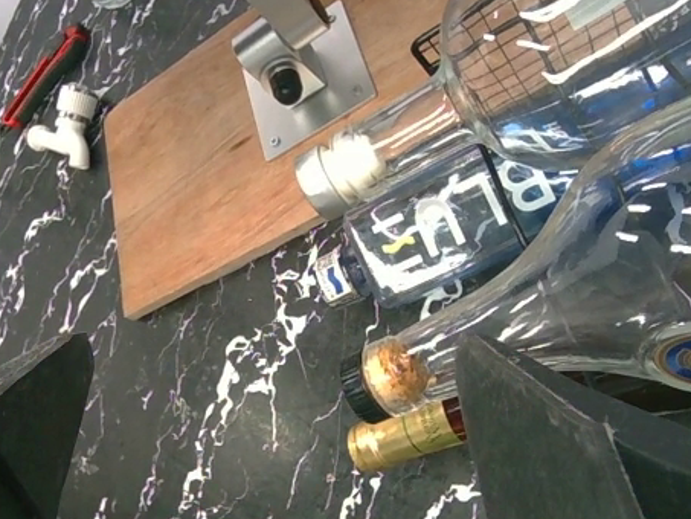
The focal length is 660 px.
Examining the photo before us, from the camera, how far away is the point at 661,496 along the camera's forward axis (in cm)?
7.4

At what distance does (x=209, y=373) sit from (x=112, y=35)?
0.407 meters

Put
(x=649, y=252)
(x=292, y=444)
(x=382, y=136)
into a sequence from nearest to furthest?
(x=649, y=252) → (x=382, y=136) → (x=292, y=444)

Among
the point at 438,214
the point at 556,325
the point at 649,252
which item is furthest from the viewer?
the point at 438,214

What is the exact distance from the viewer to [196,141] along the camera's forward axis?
0.563 metres

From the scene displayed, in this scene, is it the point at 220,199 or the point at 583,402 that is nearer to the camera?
the point at 583,402

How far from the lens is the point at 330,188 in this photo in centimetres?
28.4

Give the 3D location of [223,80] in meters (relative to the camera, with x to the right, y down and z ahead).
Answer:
(-0.107, -0.155, 0.565)

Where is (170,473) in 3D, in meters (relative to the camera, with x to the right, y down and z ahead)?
(-0.136, 0.165, 0.498)

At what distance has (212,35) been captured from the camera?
0.585 m

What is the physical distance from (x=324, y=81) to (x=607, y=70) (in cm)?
28.6

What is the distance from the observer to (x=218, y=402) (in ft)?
1.618

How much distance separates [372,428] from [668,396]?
0.148 meters

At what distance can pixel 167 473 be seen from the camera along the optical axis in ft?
1.638

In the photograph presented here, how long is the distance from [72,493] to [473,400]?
51.1cm

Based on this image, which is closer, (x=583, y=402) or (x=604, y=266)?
(x=583, y=402)

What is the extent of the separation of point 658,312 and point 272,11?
324mm

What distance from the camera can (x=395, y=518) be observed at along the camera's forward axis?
0.405 metres

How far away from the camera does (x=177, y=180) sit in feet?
1.836

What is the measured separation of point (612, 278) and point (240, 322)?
340mm

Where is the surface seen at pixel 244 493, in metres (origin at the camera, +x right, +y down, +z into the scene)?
(-0.072, 0.165, 0.461)

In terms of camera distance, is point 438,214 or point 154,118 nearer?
point 438,214

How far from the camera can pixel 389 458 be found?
0.370 m
